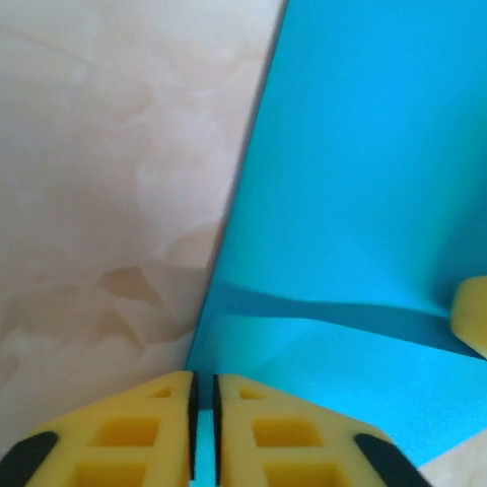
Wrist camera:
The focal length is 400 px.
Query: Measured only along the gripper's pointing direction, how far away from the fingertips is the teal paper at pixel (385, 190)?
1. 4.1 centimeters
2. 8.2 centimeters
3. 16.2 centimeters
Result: 1
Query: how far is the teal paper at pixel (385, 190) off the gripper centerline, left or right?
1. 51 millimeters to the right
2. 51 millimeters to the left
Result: 1
